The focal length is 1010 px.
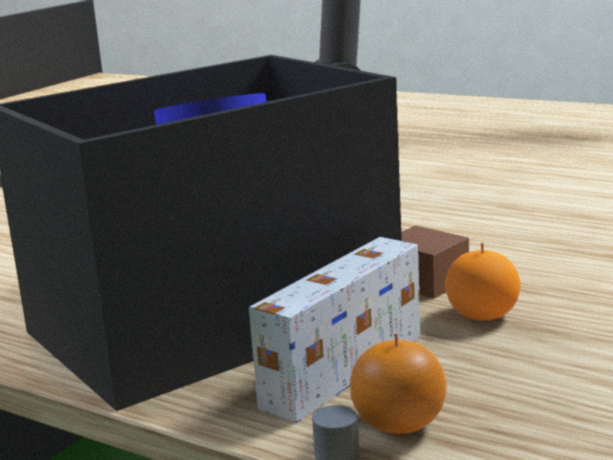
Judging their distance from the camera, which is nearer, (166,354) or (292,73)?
(166,354)

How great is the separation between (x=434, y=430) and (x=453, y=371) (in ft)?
0.31

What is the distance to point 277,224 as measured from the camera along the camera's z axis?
0.85 metres

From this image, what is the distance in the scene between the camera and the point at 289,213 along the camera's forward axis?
2.808 ft

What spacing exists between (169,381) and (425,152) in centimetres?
74.7

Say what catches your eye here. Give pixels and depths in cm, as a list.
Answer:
- box [332,325]: 78.4 cm
- cylinder [336,433]: 69.9 cm

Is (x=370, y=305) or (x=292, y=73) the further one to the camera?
(x=292, y=73)

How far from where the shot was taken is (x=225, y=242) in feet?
2.71

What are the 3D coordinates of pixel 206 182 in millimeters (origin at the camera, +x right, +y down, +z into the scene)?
(-79, -37, 801)

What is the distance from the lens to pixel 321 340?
77.6 centimetres

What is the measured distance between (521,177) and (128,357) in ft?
2.30

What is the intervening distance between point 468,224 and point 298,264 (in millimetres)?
353

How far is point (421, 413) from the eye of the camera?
2.352 ft

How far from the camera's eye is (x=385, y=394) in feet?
2.34

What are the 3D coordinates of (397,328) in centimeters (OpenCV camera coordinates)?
(7.7, 8.4, 86.1)

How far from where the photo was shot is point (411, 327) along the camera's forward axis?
2.889 feet

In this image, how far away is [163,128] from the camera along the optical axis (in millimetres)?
767

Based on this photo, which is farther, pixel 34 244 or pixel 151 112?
pixel 151 112
